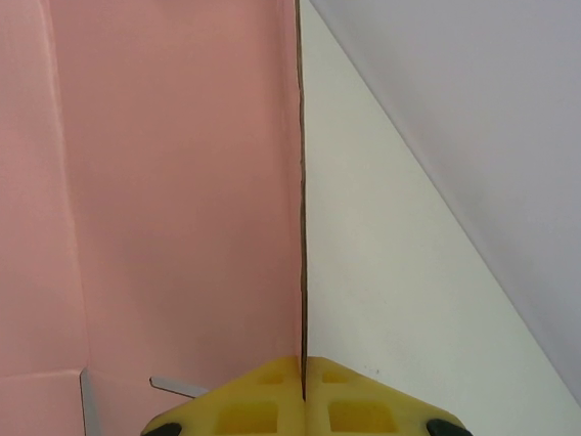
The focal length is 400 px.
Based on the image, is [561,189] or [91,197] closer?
[91,197]

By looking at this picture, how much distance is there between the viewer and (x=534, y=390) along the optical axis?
0.45m

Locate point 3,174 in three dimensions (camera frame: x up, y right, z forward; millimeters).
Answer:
(15, -100, 139)

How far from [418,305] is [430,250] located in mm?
78

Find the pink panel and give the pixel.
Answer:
[171, 181]

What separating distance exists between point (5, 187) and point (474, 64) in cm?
43.6

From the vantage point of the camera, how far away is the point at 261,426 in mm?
73

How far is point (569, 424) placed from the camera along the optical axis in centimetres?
46.6

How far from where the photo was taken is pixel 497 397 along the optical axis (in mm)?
400

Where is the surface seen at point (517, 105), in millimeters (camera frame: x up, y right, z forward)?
(117, 237, 412)

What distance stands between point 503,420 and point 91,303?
41.2 cm

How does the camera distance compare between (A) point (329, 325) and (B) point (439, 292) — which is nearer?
(A) point (329, 325)

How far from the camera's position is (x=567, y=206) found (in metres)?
0.42

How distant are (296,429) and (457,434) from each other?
2.5 centimetres

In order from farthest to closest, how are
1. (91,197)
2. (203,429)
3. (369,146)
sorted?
(369,146), (91,197), (203,429)

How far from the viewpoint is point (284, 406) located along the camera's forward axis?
0.07m

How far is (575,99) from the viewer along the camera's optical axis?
1.246 feet

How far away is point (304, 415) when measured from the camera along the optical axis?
66mm
